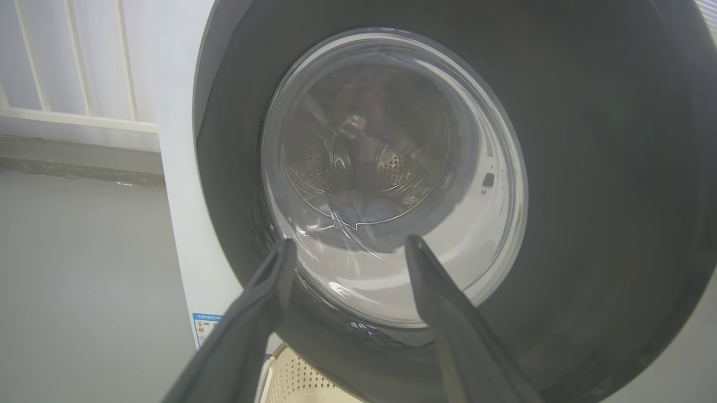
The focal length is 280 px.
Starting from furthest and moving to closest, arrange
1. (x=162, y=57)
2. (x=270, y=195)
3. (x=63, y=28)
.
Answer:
(x=63, y=28) > (x=270, y=195) > (x=162, y=57)

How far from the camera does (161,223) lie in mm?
872

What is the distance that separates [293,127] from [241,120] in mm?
71

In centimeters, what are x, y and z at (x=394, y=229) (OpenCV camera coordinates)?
(6.2, 6.0, 47.9)

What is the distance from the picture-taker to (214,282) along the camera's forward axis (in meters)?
0.473

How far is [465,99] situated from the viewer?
14.72 inches

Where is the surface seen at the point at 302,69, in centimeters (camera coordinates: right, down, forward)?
(-7.0, -15.8, 33.8)

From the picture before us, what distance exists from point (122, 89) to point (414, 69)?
107.6 centimetres

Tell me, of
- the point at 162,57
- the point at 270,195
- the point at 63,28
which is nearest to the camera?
the point at 162,57

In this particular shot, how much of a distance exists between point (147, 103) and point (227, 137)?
0.881m

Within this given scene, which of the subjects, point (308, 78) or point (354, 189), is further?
point (354, 189)

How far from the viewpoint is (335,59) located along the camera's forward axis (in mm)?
341

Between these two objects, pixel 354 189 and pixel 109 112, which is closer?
pixel 354 189

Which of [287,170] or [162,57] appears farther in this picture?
[287,170]

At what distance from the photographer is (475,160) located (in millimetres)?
429

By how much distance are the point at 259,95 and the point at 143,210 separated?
86.5 cm

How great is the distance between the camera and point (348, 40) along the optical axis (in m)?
0.331

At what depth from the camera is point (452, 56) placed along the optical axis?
330mm

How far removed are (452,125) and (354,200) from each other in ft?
0.626

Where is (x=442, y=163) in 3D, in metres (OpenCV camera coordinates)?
(0.134, -0.052, 0.432)

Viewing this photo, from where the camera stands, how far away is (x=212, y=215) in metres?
0.384

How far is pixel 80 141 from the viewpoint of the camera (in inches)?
41.46

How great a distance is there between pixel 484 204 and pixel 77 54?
51.70 inches
